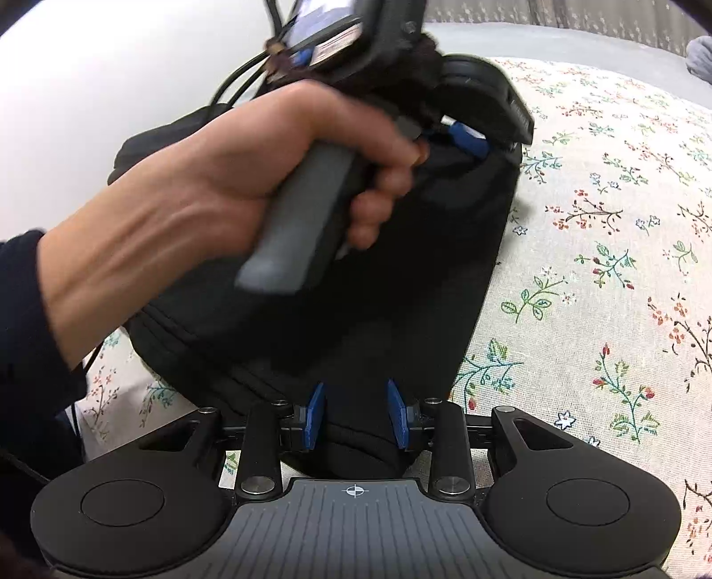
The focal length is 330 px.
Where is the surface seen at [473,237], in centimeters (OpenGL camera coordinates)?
(7.6, 4.8, -20.5)

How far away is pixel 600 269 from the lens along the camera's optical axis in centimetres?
17.0

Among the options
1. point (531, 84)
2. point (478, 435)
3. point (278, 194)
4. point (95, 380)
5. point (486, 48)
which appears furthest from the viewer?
point (486, 48)

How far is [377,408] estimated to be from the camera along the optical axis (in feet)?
0.472

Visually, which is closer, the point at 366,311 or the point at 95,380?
the point at 366,311

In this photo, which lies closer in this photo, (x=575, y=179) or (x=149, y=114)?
(x=575, y=179)

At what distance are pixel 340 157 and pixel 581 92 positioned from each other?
17.14 inches

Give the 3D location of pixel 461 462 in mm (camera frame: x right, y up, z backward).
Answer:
(22, -33, -64)

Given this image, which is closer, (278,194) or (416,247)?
(278,194)

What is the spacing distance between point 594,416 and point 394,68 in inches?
7.13

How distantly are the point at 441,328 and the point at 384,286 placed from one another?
0.045 m

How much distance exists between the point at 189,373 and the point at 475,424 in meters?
0.196

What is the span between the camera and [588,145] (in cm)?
23.7

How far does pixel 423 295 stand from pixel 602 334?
0.362ft

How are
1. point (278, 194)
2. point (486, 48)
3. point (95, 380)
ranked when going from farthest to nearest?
point (486, 48) > point (95, 380) > point (278, 194)

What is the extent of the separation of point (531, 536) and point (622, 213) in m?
0.254

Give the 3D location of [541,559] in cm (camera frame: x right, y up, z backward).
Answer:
(2.8, -3.8, -3.4)

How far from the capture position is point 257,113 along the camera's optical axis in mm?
104

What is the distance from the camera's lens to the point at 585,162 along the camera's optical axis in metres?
0.225

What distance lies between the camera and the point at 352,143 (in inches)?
4.81

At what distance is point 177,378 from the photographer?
212mm

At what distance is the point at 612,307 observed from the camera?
0.154 m

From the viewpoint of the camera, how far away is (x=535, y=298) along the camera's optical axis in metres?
0.177
